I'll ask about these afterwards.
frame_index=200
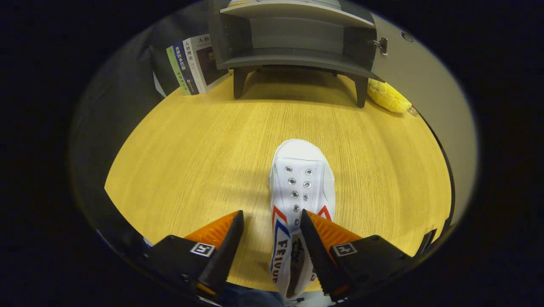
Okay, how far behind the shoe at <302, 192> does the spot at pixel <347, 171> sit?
5.2 cm
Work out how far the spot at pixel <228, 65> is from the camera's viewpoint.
21.2 cm
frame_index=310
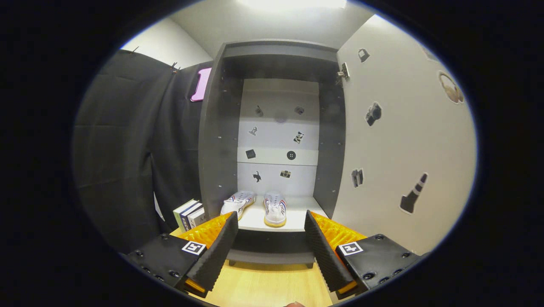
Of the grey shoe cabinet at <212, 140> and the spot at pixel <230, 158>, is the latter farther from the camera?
yes
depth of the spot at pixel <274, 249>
42.3 cm
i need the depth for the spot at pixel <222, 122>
38.6 cm
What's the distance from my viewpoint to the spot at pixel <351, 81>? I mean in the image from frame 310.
24.5 cm
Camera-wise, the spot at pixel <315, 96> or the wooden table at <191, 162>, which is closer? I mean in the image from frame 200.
the wooden table at <191, 162>
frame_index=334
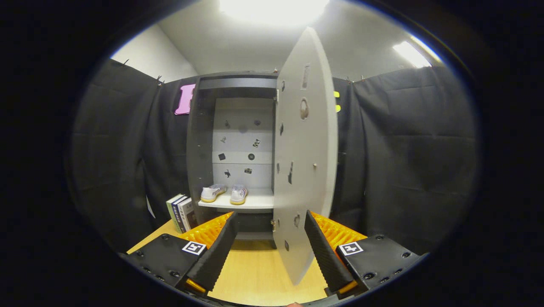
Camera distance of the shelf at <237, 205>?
54.3 cm
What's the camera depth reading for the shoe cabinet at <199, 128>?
54.5 cm
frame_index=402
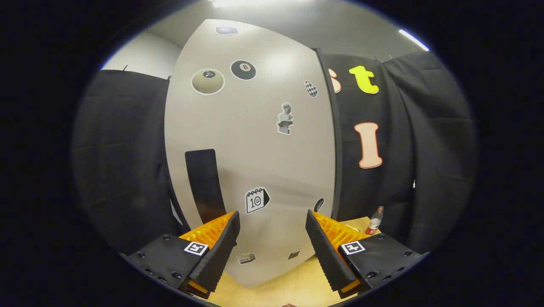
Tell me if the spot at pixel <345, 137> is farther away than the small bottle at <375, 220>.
yes
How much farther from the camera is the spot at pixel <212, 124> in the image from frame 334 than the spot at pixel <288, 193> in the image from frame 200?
57.7 cm
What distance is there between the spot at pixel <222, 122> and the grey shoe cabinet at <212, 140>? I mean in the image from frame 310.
9.1 cm
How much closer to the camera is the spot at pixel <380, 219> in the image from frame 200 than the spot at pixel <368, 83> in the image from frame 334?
75.3 cm
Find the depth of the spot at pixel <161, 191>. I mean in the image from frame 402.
73.6 cm
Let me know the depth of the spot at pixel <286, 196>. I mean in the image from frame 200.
14.2 cm
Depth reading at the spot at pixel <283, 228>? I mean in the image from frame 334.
38.8 cm
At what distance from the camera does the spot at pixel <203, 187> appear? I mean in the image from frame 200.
19.5 cm
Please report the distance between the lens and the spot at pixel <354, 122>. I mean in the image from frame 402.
88.8 cm
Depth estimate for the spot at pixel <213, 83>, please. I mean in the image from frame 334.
47.0 cm
